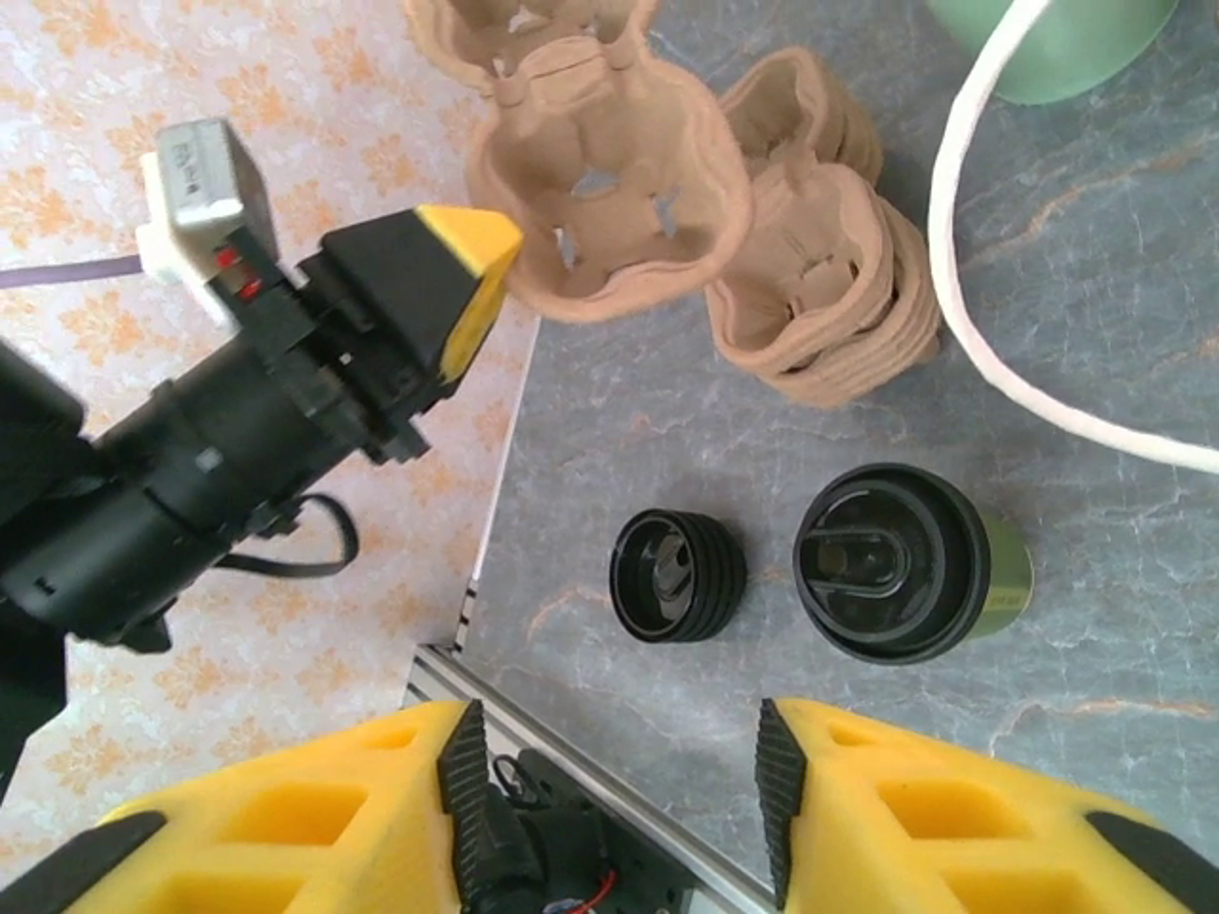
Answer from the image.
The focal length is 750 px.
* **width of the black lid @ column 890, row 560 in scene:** 8.1 cm
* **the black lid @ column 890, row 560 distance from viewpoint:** 31.8 cm
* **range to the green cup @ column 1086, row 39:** 37.5 cm
